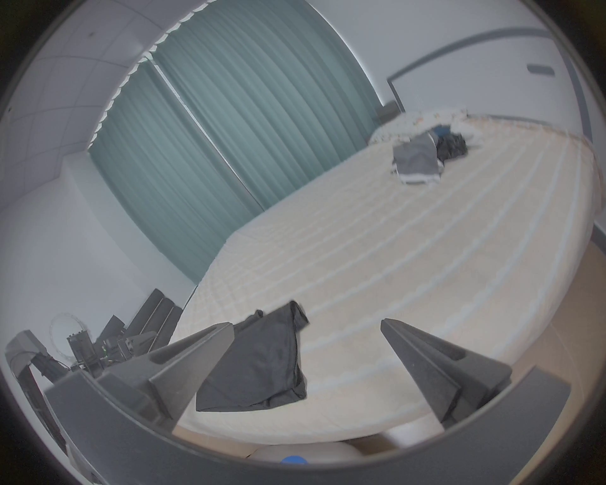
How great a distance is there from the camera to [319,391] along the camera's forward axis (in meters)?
0.20

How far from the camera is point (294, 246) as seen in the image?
2.009ft

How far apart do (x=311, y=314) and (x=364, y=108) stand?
1.93 m

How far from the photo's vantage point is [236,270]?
753mm

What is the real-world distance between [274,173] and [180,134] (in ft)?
3.74

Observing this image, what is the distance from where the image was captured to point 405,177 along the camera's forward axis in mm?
480

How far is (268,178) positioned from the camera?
1.63m

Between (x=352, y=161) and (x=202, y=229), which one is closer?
(x=352, y=161)

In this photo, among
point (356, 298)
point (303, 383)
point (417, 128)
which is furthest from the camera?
point (417, 128)

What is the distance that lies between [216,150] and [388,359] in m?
1.95

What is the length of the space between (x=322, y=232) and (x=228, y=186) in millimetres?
1495

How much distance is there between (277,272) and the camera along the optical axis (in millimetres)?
538

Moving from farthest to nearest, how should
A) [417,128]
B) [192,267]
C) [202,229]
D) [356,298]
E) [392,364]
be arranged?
1. [192,267]
2. [202,229]
3. [417,128]
4. [356,298]
5. [392,364]

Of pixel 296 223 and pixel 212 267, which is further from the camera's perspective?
pixel 212 267

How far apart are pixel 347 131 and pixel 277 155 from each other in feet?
2.47

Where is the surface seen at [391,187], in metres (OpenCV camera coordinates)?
(0.320, -0.200, 0.526)

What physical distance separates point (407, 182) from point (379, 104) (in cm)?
156.9

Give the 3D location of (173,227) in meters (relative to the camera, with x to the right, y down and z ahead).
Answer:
(-1.683, -0.204, 1.789)

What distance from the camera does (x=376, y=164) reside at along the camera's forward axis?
0.78m

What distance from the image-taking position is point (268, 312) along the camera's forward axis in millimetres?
413

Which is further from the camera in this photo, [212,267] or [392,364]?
[212,267]

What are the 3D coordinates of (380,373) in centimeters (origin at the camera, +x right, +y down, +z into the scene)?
(10.8, 18.2, 17.9)

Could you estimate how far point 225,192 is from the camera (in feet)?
5.46
